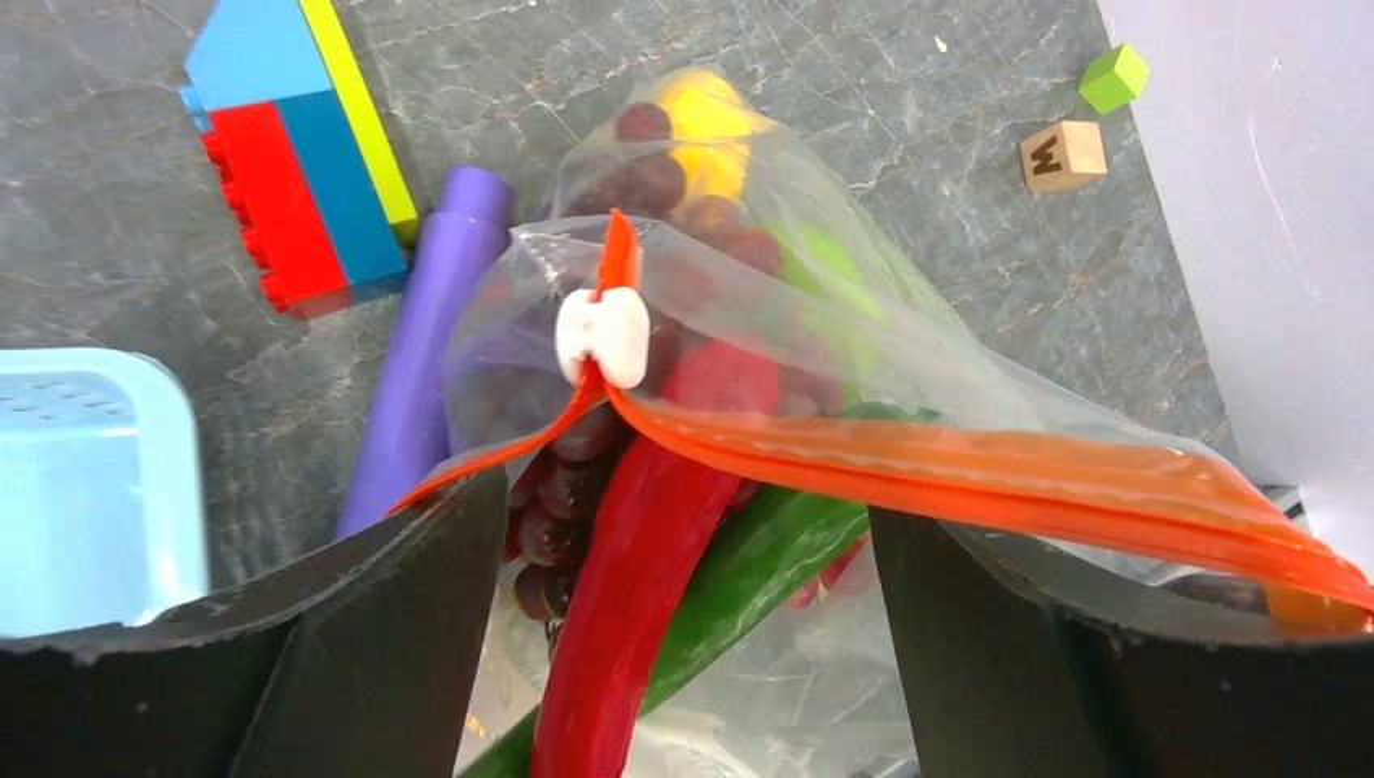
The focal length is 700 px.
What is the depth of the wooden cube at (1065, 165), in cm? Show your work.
Physical span: about 3.6 cm
Endpoints: (1056, 124), (1070, 189)
Apparent span = sqrt((1070 - 1056)^2 + (189 - 124)^2) = 66 px
Depth = focal length * physical span / apparent span = 700 * 3.6 / 66 = 38.2 cm
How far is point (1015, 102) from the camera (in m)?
0.406
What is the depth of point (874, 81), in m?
0.365
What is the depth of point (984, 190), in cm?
38.9
